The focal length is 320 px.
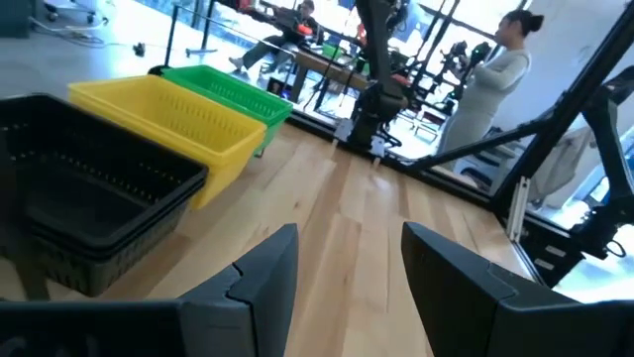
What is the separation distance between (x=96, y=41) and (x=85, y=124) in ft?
13.413

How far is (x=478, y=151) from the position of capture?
758 millimetres

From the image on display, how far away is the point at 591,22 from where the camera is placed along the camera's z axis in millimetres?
2552

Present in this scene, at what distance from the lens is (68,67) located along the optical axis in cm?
263.4

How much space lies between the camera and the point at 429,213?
0.629 metres

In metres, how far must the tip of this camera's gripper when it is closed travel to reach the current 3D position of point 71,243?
0.155

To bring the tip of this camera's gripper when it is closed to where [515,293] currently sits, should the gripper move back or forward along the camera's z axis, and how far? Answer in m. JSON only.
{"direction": "back", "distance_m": 0.049}

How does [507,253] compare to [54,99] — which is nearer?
[54,99]

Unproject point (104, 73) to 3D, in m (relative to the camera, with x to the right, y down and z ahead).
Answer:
(-1.864, -0.934, 2.747)

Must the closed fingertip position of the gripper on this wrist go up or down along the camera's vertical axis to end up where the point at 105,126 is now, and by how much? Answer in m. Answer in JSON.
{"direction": "up", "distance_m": 0.065}

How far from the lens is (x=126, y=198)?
28.5 centimetres

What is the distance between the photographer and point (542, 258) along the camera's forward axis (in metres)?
0.787

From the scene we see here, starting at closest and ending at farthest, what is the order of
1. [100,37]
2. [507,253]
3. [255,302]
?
[255,302]
[507,253]
[100,37]

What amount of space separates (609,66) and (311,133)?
0.616m

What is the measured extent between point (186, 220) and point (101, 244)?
7.82 inches

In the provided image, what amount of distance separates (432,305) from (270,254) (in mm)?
44

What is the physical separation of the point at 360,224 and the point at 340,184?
114mm

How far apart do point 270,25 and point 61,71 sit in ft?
6.153

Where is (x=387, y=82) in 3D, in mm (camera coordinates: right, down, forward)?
(154, -225, 727)

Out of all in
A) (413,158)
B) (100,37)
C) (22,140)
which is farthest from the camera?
(100,37)

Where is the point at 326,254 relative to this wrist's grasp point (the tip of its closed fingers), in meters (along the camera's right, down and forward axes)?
(-0.002, 0.072, 0.297)

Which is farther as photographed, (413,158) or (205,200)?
(413,158)

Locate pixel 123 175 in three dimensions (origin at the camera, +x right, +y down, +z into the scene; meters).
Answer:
(-0.173, -0.006, 0.280)

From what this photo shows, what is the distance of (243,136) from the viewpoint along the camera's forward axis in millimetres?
372

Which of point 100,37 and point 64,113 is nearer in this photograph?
point 64,113

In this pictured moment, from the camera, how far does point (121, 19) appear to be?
3.997 meters

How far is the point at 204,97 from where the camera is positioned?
37.4 cm
